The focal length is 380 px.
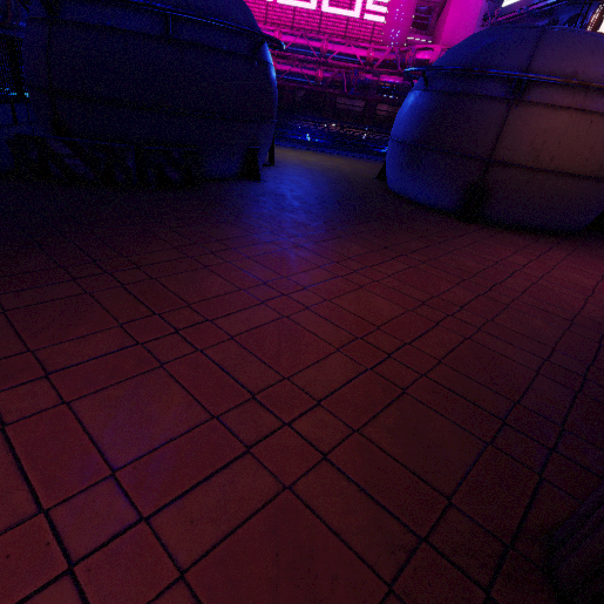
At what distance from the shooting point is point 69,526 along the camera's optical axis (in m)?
2.18

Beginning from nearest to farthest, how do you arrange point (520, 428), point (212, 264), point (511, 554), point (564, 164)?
point (511, 554) < point (520, 428) < point (212, 264) < point (564, 164)

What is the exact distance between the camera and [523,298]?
22.5 ft

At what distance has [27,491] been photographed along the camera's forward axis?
2316mm

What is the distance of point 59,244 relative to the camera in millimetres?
5700

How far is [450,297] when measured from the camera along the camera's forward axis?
20.9 ft

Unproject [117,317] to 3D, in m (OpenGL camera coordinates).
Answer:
(-2.14, -0.19, -4.25)

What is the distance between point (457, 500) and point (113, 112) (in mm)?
10965

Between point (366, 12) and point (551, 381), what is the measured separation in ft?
158

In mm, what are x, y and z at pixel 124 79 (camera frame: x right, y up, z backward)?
(-4341, 5394, -9258)

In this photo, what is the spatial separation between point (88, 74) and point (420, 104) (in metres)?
9.51

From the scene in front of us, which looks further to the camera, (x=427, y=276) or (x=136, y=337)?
(x=427, y=276)

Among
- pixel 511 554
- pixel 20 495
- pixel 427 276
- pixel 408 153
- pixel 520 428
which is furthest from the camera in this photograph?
pixel 408 153

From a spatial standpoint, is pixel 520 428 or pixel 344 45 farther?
pixel 344 45

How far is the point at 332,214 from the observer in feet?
32.8

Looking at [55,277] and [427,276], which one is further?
[427,276]

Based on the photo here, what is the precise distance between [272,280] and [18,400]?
359 centimetres

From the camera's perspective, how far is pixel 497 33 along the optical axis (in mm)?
11573

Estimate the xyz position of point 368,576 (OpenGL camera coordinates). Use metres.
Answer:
(0.41, -1.70, -2.25)

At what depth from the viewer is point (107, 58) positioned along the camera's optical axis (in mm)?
9108

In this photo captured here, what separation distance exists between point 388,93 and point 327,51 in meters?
10.1

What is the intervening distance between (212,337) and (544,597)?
348 cm

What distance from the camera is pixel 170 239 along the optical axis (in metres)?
6.61
